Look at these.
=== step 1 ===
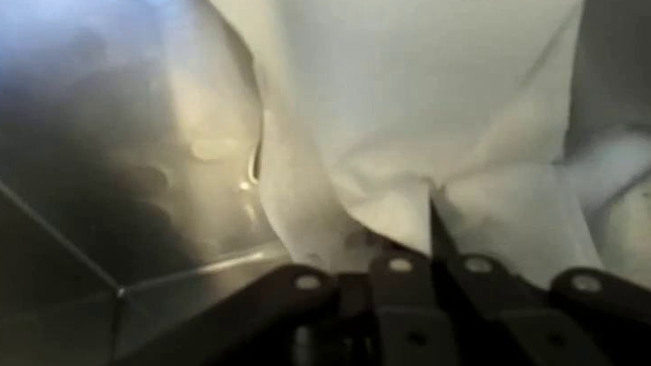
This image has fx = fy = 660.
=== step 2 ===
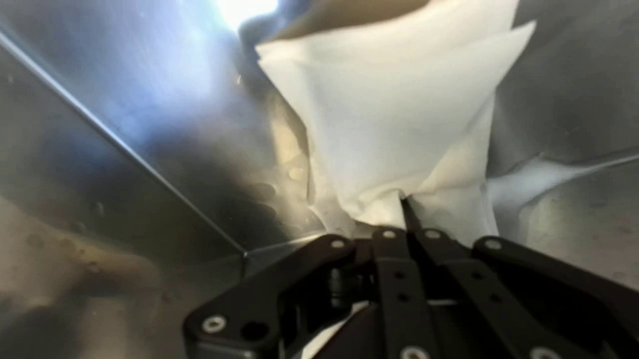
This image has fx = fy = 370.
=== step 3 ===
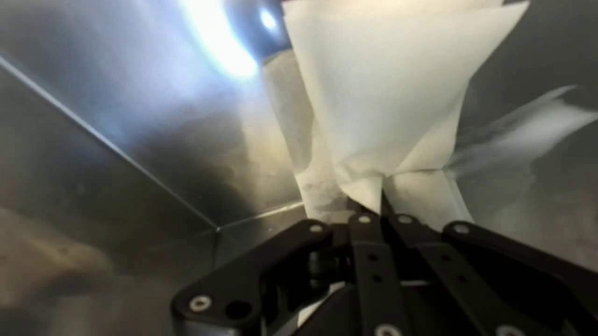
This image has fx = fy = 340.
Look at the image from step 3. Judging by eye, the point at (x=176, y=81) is 0.133m from the camera.
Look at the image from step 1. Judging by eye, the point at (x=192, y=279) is 0.198m from the camera.
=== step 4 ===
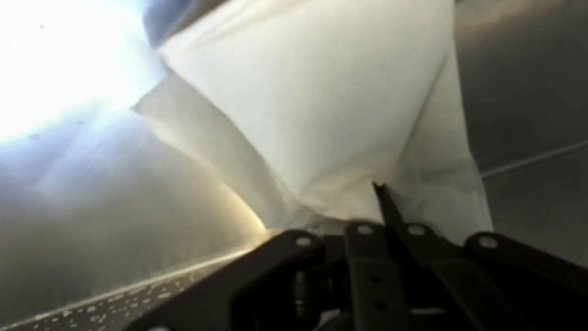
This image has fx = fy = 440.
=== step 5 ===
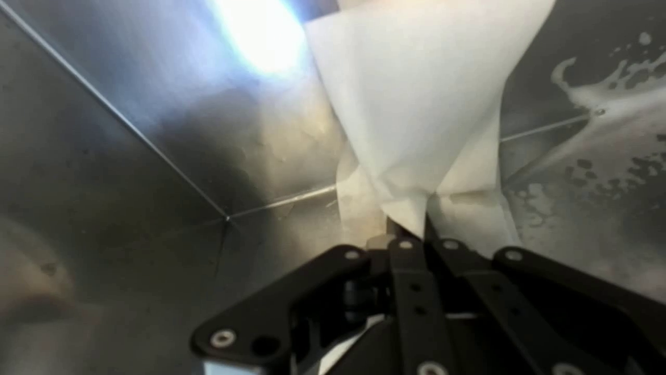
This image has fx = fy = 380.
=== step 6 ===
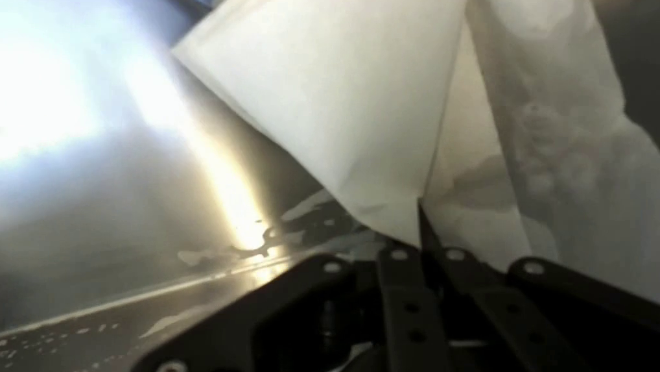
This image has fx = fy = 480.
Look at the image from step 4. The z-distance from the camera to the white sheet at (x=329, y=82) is 0.127m.
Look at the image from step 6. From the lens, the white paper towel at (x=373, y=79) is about 0.126m away.
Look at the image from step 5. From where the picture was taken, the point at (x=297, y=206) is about 0.220m away.
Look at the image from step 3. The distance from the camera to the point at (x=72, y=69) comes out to 0.127m.
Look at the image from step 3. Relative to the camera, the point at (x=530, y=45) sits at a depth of 0.132m.
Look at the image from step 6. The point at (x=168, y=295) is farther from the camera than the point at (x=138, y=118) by 0.051m.
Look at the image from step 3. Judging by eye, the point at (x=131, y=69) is 0.128m from the camera.
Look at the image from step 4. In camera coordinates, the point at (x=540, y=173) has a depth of 0.174m.
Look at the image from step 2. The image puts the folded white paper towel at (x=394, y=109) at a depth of 0.125m.
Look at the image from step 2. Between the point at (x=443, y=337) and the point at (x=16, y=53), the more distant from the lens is the point at (x=16, y=53).
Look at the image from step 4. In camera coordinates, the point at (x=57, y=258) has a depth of 0.169m.
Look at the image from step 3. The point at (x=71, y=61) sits 0.124m from the camera.
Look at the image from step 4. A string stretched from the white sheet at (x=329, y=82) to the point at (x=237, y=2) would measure 0.034m.
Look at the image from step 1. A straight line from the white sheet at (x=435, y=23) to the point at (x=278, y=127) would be 0.039m long.
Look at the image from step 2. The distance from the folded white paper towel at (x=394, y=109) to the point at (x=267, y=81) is 0.044m.
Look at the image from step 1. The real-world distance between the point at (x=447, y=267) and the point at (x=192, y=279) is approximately 0.094m.
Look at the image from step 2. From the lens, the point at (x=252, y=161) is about 0.146m away.
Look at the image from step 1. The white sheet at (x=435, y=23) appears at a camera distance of 0.128m.
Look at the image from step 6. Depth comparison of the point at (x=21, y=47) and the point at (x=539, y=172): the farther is the point at (x=539, y=172).
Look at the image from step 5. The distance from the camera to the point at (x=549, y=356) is 0.073m.
